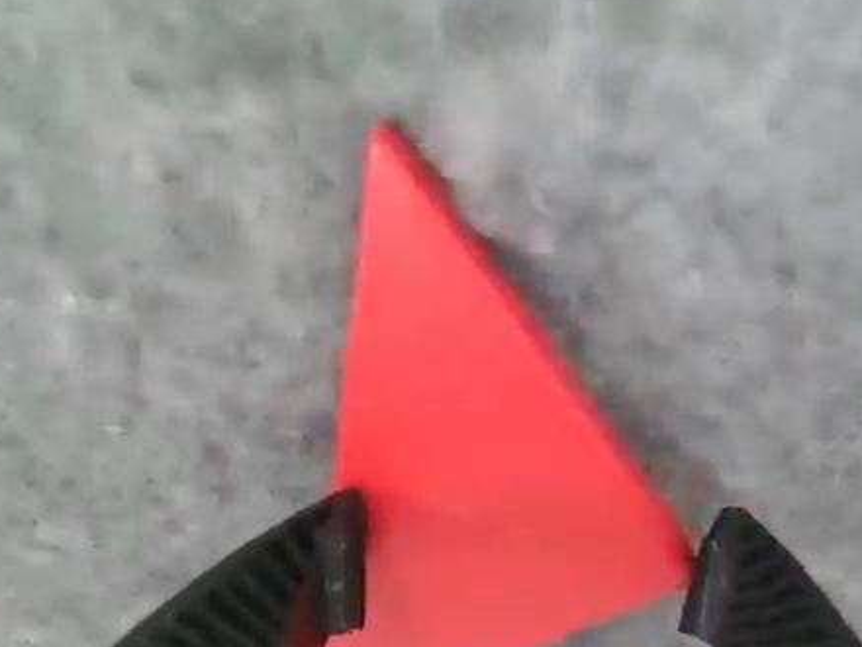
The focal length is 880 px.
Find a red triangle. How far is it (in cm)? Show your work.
Position in the image: (520, 528)
Edges: (340, 430), (630, 456)
Apparent span = √((630 - 340)² + (456 - 430)²) = 291 px
True span ≈ 3.8 cm
Depth = focal length × true span / apparent span = 880 × 3.8 / 291 = 11.5 cm
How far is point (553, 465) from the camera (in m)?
0.113
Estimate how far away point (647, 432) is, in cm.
12.3
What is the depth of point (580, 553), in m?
0.118
